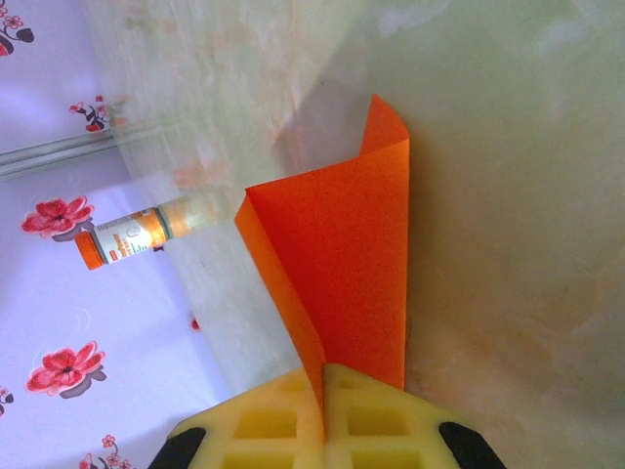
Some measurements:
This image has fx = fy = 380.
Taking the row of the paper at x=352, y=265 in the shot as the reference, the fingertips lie below it.
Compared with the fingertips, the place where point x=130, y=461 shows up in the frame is lower.
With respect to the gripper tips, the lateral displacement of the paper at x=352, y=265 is 0.008 meters right.
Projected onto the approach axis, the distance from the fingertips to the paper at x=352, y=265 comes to 0.019 meters.
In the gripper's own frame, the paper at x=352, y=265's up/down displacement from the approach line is 0.023 meters up.
